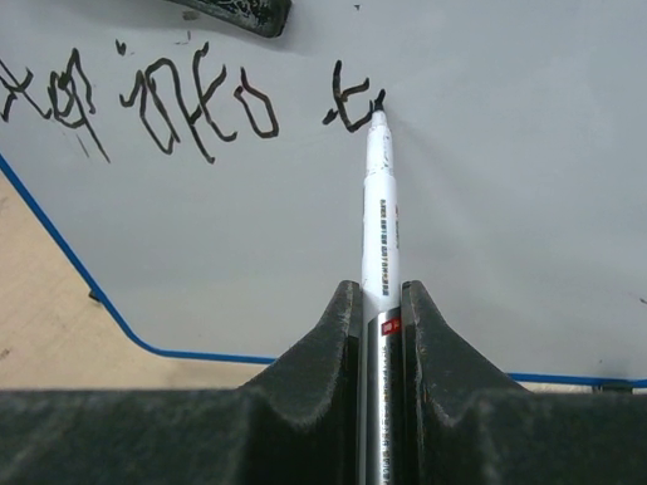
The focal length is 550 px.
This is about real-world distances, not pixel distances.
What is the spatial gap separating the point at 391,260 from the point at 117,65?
5.10 inches

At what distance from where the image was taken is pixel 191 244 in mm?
247

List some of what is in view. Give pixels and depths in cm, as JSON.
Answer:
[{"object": "whiteboard", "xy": [564, 191], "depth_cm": 18.2}, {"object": "marker", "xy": [380, 196], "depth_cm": 14.9}]

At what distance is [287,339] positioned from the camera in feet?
0.890

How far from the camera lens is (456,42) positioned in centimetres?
15.4

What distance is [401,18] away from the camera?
156 millimetres

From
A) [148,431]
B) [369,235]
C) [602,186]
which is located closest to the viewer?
[148,431]

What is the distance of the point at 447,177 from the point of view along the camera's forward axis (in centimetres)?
19.1

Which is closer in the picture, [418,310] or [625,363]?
[418,310]

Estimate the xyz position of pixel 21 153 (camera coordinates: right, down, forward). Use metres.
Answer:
(-0.127, -0.038, 0.248)

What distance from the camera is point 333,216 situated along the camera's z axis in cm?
21.0

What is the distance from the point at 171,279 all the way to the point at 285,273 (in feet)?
0.212

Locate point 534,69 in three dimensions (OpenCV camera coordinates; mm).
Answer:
(62, -51, 154)

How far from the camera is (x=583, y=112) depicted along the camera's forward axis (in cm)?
16.1

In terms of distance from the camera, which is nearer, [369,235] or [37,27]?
[369,235]

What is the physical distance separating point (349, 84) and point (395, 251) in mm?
65

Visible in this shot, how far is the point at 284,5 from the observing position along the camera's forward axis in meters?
0.163

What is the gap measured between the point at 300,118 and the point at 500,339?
13.2 cm
